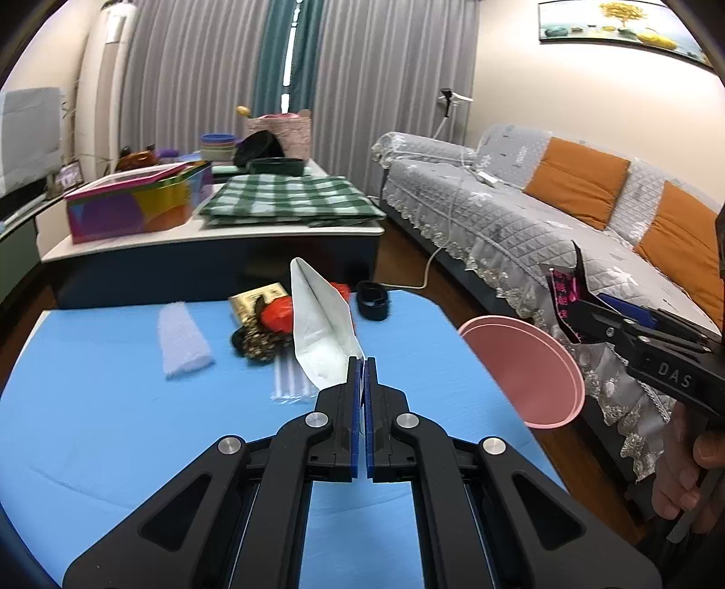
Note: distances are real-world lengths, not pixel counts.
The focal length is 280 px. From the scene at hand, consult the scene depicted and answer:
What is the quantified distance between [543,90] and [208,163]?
76.04 inches

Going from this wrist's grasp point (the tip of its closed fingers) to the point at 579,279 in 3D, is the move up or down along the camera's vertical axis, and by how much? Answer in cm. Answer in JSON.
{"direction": "up", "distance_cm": 4.7}

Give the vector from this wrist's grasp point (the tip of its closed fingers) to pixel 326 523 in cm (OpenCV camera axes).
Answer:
(-2.7, 13.6, 2.5)

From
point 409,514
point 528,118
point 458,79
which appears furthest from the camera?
point 458,79

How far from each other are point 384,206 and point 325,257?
1.47m

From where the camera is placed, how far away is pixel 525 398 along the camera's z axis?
1.553 ft

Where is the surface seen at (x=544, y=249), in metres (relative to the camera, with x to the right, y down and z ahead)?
(0.490, -0.125, 0.631)

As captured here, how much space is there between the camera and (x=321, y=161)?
77.77 inches

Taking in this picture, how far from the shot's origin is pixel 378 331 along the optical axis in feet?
1.17

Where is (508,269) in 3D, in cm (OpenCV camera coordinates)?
(44.4, -7.9, 76.6)

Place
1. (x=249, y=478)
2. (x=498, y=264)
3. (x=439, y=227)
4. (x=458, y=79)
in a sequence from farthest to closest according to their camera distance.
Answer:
(x=458, y=79)
(x=439, y=227)
(x=498, y=264)
(x=249, y=478)

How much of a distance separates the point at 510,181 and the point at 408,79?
1.21 meters

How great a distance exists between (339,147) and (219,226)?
191.6 cm

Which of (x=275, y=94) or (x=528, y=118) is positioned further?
(x=275, y=94)

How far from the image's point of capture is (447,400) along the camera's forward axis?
0.27 meters

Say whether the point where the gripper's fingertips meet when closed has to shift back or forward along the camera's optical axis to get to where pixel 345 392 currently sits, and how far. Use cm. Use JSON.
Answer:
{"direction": "back", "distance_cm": 3.5}

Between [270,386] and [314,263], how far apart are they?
0.599 feet

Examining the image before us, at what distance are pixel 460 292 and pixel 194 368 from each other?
1017 mm

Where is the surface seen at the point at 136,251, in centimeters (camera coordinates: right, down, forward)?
(-30.9, -6.0, 28.5)

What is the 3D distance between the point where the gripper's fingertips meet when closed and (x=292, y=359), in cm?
18.5

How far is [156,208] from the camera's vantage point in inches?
11.67

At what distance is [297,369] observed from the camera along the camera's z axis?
11.17 inches

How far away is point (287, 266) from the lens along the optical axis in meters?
0.37

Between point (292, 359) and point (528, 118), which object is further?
point (528, 118)

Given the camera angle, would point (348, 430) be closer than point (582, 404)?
Yes

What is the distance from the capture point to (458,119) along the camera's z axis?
1.94 meters

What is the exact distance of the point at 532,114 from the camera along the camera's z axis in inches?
50.68
